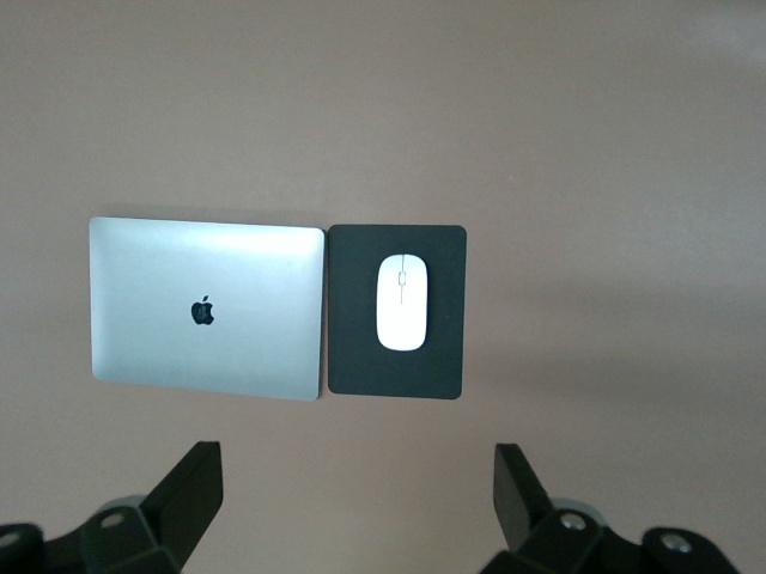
The mouse lies to the gripper's right.
The forward distance from the fingertips along the approach axis to the mouse is 37.7 centimeters.
